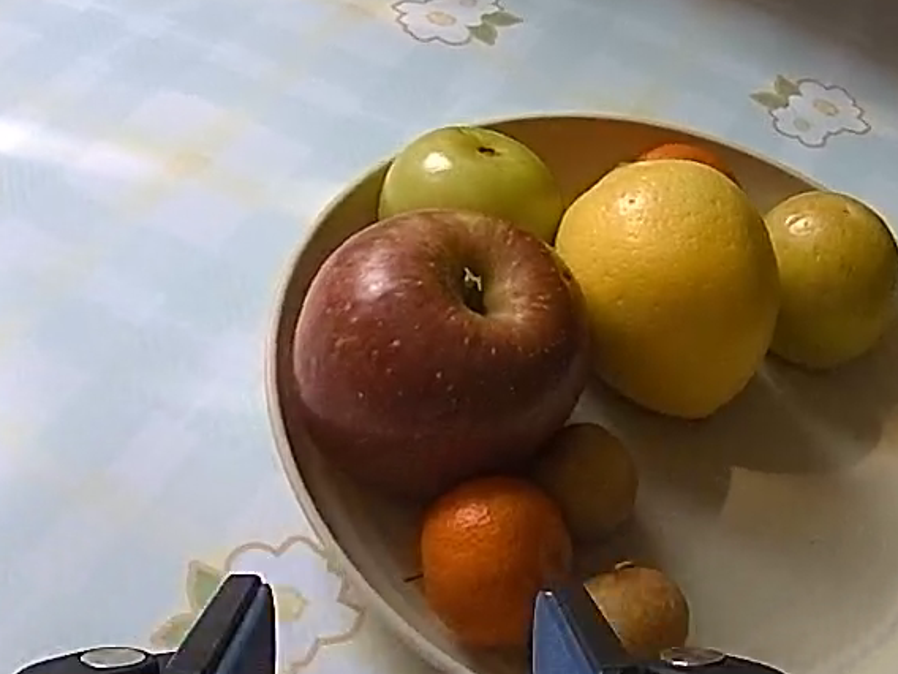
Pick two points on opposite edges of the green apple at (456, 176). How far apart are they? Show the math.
Physical size: about 4.4 cm
Edges: (387, 166), (559, 192)
Apparent size = sqrt((559 - 387)^2 + (192 - 166)^2) = 174 px
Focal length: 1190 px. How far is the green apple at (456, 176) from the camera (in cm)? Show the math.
Depth = focal length * physical size / apparent size = 1190 * 4.4 / 174 = 30.1 cm
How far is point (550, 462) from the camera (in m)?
0.26
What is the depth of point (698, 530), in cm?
27.9
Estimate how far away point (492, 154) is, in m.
0.30
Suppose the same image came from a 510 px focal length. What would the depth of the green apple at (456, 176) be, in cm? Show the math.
Depth = focal length * physical size / apparent size = 510 * 4.4 / 174 = 12.9 cm
